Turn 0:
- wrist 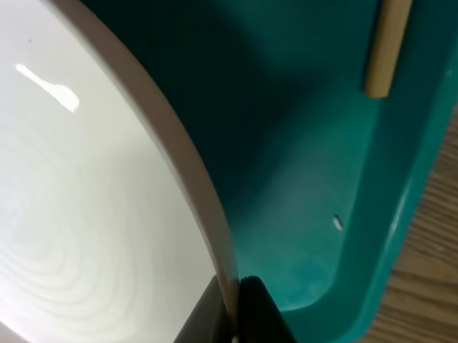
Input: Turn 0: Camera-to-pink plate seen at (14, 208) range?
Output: 13.5 centimeters
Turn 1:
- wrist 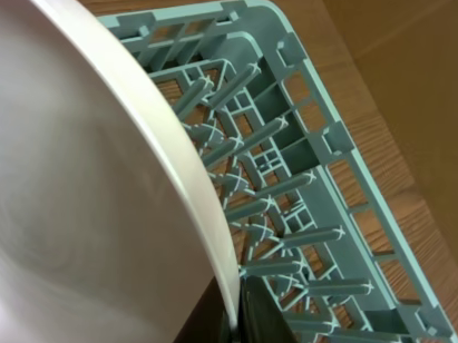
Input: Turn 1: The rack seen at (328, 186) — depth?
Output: 35.4 centimeters
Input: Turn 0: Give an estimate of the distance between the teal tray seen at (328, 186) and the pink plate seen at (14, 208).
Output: 11.6 centimeters
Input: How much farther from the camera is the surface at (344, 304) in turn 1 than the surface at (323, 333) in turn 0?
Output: 23.8 centimeters
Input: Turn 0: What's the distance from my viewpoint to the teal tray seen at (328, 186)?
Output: 13.2 centimeters
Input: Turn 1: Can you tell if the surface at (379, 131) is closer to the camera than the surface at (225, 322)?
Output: No
